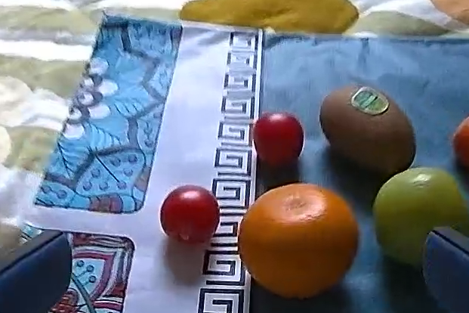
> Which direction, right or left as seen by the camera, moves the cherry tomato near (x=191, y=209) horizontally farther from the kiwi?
left
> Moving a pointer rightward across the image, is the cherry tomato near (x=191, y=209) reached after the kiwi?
no
